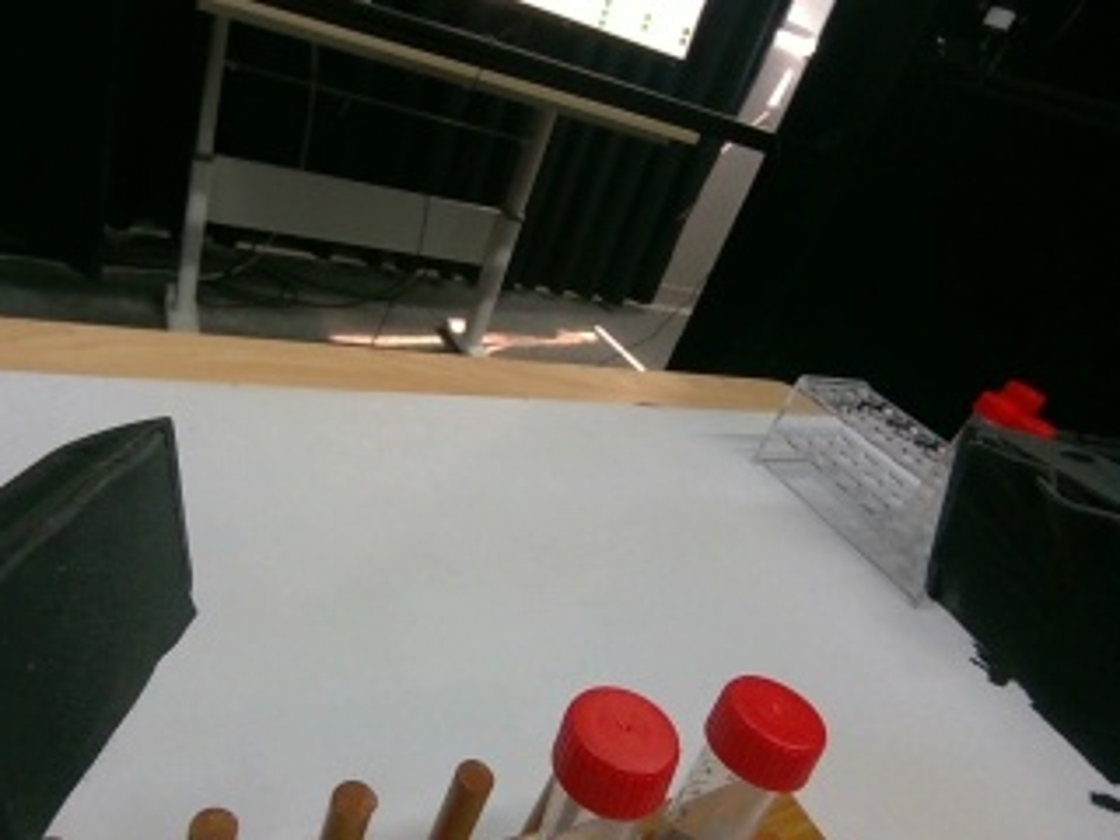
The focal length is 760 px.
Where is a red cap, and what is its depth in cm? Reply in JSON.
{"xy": [617, 733], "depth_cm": 13.1}
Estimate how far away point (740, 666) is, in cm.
36.4
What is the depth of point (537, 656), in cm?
32.8
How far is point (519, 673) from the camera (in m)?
0.317
